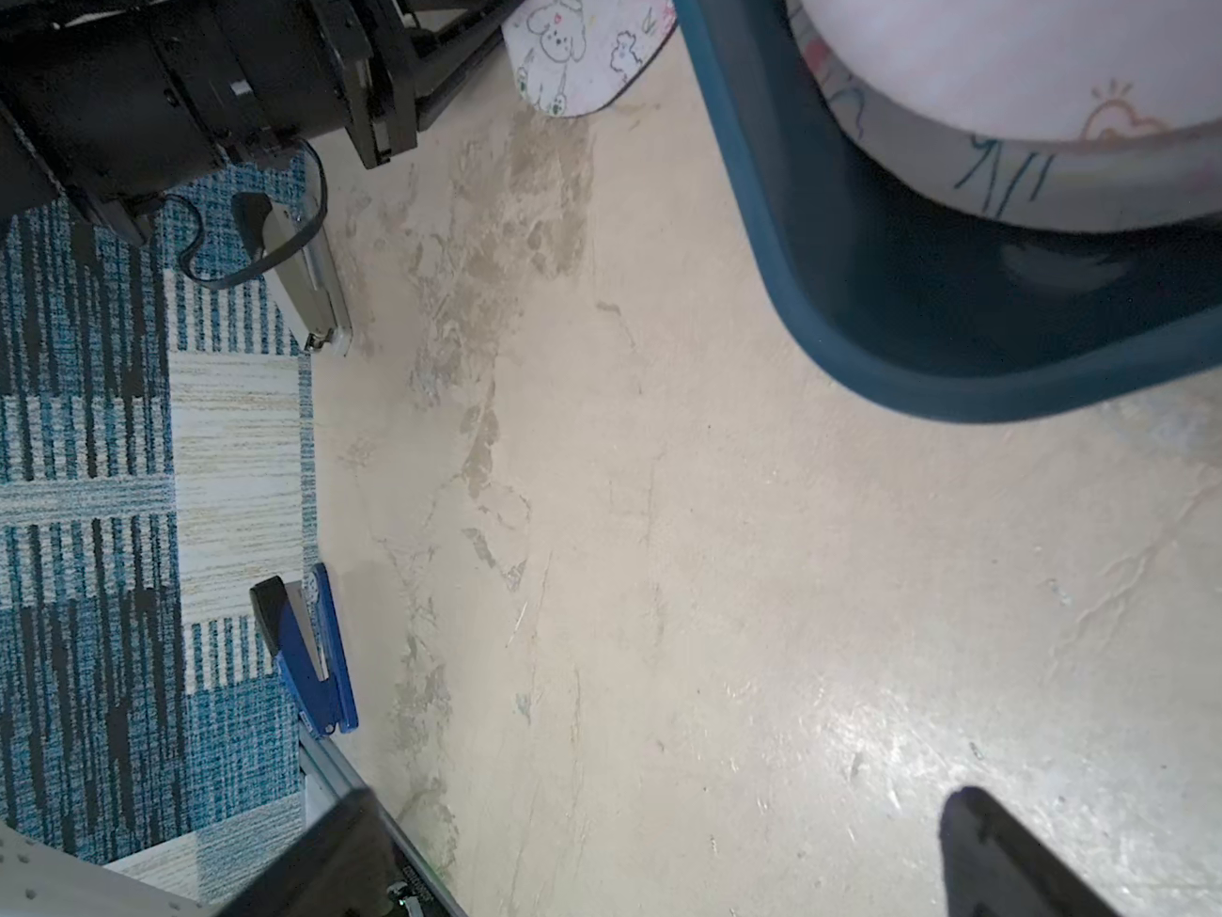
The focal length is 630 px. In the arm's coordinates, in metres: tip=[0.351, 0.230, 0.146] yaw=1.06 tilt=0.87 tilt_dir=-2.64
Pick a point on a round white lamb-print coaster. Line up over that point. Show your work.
Round white lamb-print coaster: pixel (590, 28)
Spot straight below the gripper: (983, 643)
Offset right in the picture ≈ -0.173 m
Offset up in the picture ≈ 0.232 m
Picture right, in the arm's axes = (cos(yaw), sin(yaw)) = (cos(1.06), sin(1.06)) = (0.489, 0.872)
Picture up, in the arm's axes = (-sin(yaw), cos(yaw)) = (-0.872, 0.489)
Move = offset right × picture right + offset up × picture up = -0.173 × (0.489, 0.872) + 0.232 × (-0.872, 0.489) = (-0.287, -0.037) m
Target = tip + move = (0.351, 0.230) + (-0.287, -0.037) = (0.064, 0.193) m
Distance to move = √((-0.287)² + (-0.037)²) = 0.289 m
Lined up already (within 0.02 m)? 0.289 ≥ 0.02, so no
